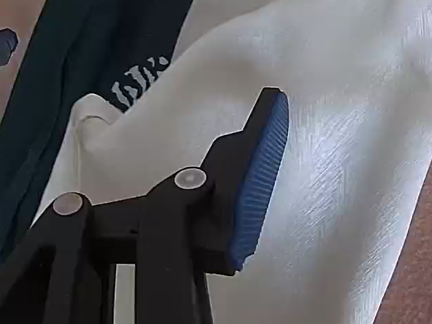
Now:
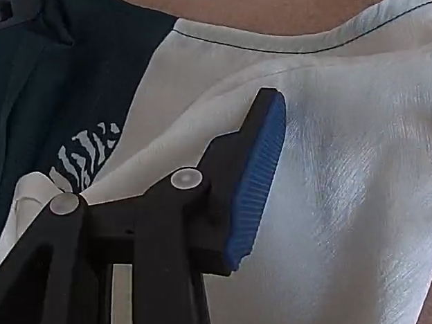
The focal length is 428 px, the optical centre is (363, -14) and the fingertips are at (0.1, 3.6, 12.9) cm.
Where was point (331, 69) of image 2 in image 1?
out of view
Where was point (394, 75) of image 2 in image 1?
out of view
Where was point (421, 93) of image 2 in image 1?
out of view
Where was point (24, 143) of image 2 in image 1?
[79, 86]
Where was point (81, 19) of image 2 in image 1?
out of view
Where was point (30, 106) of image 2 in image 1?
[84, 52]
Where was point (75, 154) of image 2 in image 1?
[128, 87]
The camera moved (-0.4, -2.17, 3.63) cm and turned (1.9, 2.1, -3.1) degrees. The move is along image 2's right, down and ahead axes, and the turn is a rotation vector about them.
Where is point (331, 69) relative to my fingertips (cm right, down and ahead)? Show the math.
In image 1: out of view, so can't triangulate
Depth by eye ≈ 12.5 cm
Right of the camera = (x - centre x) * depth / focal length = (331 - 363) * 12.5 / 428 = -0.9 cm
Down from the camera = (y - centre y) * depth / focal length = (69 - (-14)) * 12.5 / 428 = 2.4 cm
From the fingertips = (right, down, depth) - fingertips = (-0.9, 2.4, 12.5) - (0.1, 3.6, 12.9) = (-1.0, -1.2, -0.4) cm
Between the fingers? maybe
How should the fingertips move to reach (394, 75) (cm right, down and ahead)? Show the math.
In image 1: out of view, so can't triangulate
Depth by eye ≈ 11.6 cm
Right of the camera = (x - centre x) * depth / focal length = (394 - 363) * 11.6 / 428 = 0.8 cm
Down from the camera = (y - centre y) * depth / focal length = (75 - (-14)) * 11.6 / 428 = 2.4 cm
From the fingertips = (right, down, depth) - fingertips = (0.8, 2.4, 11.6) - (0.1, 3.6, 12.9) = (0.7, -1.2, -1.3) cm
Between the fingers? maybe
